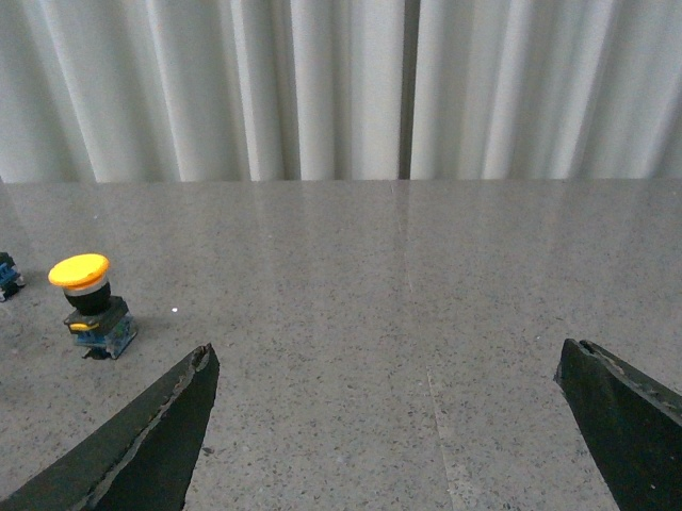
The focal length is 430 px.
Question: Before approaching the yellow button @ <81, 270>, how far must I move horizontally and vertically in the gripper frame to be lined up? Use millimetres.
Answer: 194 left, 87 down

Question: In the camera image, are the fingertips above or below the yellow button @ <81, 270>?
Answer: below

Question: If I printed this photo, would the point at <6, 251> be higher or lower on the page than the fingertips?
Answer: higher

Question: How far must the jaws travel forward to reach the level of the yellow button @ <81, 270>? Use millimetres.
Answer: 180

